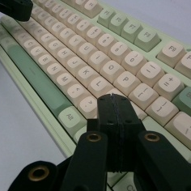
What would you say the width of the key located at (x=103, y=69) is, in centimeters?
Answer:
1.7 centimetres
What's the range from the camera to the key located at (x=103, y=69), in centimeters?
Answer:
16.1 centimetres
